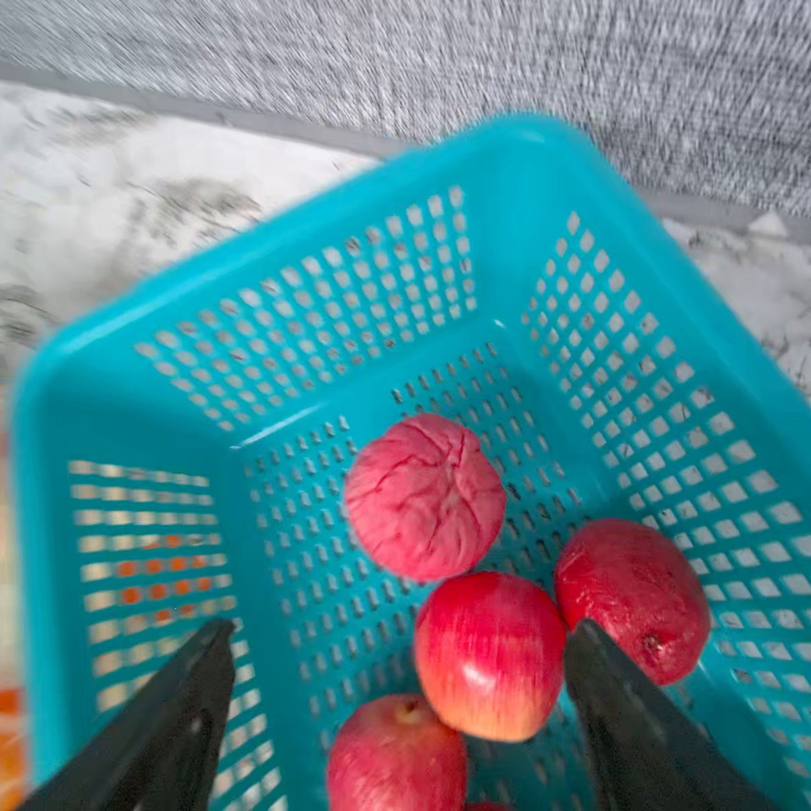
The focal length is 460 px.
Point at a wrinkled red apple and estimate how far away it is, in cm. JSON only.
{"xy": [399, 758], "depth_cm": 17.2}
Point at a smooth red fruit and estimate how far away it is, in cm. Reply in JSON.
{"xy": [489, 623], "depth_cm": 18.0}
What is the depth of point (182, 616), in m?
0.210
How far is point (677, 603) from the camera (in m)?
0.174
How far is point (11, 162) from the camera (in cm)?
42.2
